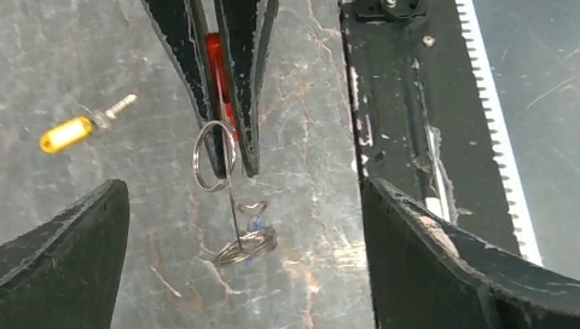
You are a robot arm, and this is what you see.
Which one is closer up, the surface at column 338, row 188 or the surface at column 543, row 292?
surface at column 543, row 292
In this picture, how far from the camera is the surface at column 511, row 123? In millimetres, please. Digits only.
468
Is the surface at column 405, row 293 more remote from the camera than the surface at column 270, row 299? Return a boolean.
False
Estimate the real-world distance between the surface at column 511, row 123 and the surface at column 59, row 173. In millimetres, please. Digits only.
399
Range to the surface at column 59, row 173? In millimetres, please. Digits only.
448
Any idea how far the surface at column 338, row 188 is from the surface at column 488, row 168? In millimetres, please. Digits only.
126
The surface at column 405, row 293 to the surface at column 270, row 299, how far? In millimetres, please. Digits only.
309
